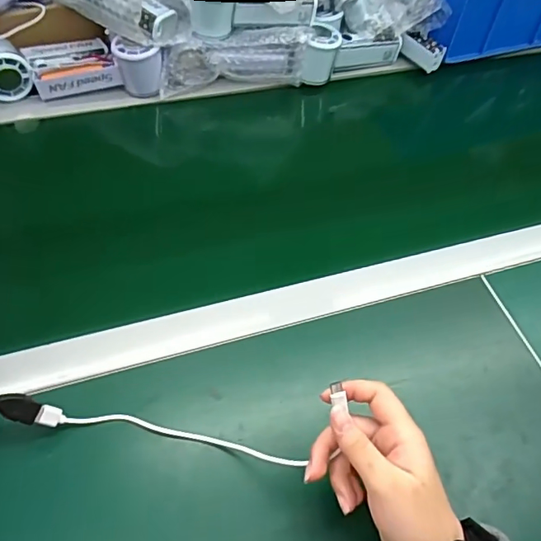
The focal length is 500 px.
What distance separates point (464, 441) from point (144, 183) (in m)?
0.628

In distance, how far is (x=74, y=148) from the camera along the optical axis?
76.6 cm

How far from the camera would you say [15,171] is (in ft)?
2.420

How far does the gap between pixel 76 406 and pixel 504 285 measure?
409 millimetres

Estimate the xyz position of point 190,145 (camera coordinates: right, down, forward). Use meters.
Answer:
(-0.118, -0.184, 0.741)

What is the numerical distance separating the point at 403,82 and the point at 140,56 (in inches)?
14.89

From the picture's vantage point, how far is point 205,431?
1.301ft

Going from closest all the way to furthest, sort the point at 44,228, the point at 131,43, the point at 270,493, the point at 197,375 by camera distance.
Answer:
1. the point at 270,493
2. the point at 197,375
3. the point at 131,43
4. the point at 44,228

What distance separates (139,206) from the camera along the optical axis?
84.9 cm

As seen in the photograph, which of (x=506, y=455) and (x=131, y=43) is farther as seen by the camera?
(x=131, y=43)

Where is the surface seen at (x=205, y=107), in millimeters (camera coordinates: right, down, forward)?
(-87, -220, 678)

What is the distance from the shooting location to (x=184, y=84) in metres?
0.625

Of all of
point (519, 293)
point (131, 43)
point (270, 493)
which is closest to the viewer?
point (270, 493)

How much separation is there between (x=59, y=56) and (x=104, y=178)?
22.7 centimetres

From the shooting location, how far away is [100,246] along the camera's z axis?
855 mm

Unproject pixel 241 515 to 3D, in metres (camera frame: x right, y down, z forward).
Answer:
(-0.021, 0.178, 0.367)

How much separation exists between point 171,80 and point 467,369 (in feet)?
1.537

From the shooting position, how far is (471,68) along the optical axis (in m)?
0.758

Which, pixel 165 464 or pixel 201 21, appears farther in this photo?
pixel 201 21

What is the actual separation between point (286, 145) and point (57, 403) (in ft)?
1.802

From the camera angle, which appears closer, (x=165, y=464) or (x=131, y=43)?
(x=165, y=464)

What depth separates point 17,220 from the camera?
768mm

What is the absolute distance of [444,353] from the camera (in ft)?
1.503
